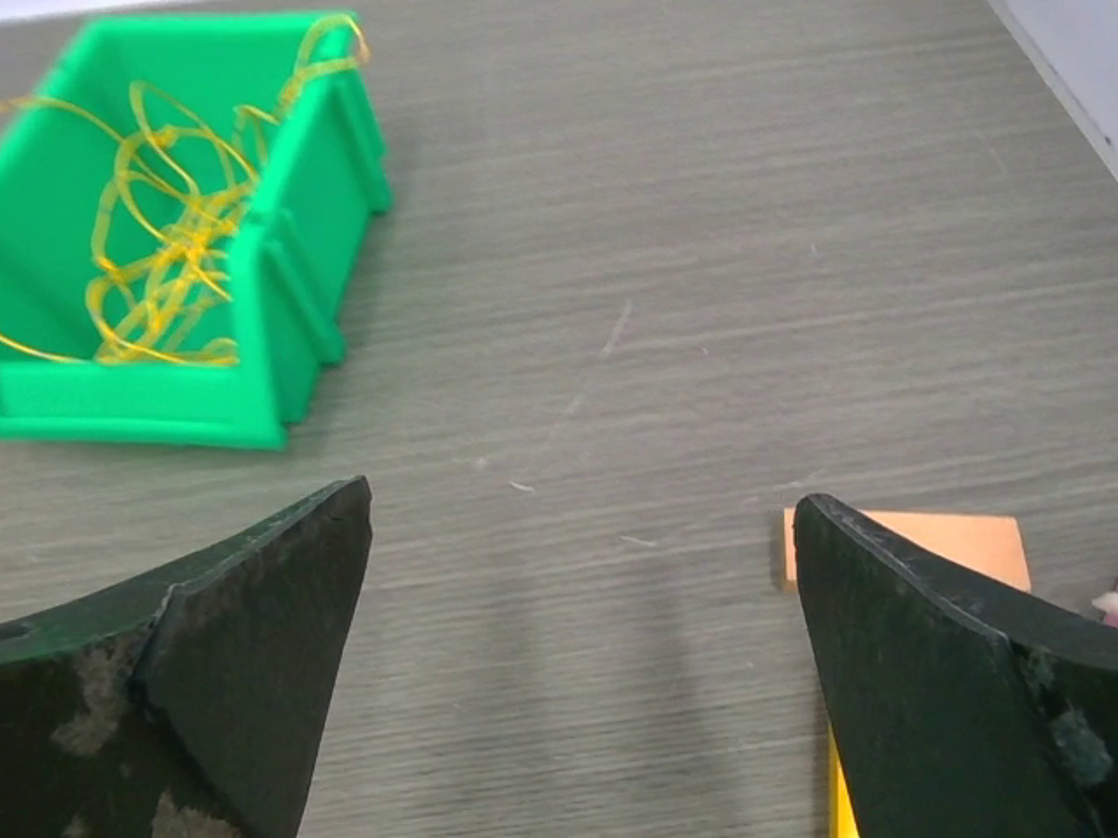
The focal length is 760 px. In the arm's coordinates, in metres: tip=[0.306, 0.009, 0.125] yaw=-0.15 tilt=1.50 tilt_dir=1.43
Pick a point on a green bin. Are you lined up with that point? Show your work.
Green bin: pixel (9, 227)
Where the gripper would land if lowered straight down: (614, 673)
Offset right in the picture ≈ -0.216 m
Offset up in the picture ≈ 0.141 m
Picture right, in the arm's axes = (cos(yaw), sin(yaw)) = (cos(-0.15), sin(-0.15)) = (0.989, -0.149)
Picture up, in the arm's axes = (-sin(yaw), cos(yaw)) = (0.149, 0.989)
Move = offset right × picture right + offset up × picture up = -0.216 × (0.989, -0.149) + 0.141 × (0.149, 0.989) = (-0.193, 0.172) m
Target = tip + move = (0.306, 0.009) + (-0.193, 0.172) = (0.113, 0.181) m
Distance to move = √((-0.193)² + 0.172²) = 0.259 m
Lined up (within 0.02 m)? 0.259 ≥ 0.02, so no
